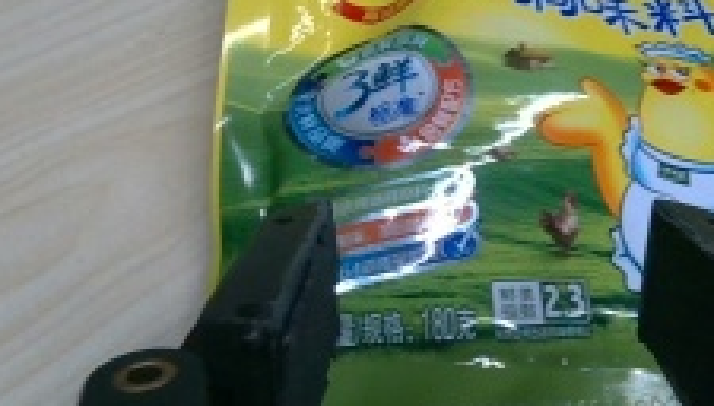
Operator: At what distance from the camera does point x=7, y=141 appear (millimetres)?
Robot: 172
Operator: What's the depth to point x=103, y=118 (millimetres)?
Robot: 176
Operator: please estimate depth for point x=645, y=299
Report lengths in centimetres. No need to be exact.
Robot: 10
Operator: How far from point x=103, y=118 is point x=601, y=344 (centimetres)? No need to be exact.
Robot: 13
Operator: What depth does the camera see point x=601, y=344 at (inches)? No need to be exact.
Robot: 5
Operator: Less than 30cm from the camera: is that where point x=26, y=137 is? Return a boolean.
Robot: True
